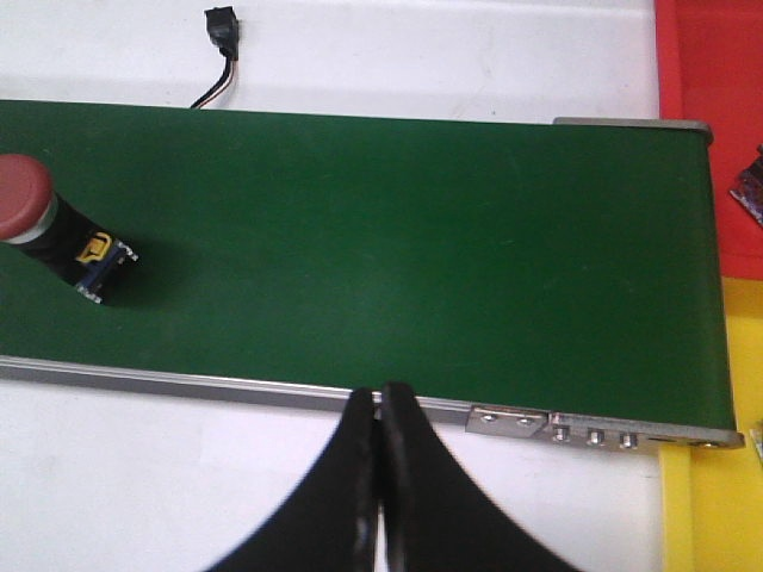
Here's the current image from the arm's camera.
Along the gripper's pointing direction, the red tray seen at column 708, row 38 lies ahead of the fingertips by 340 millimeters.
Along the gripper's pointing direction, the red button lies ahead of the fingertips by 132 millimeters.
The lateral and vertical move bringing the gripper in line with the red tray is 221 millimeters to the right and 78 millimeters up.
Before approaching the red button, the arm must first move 142 millimeters to the left and 24 millimeters up.
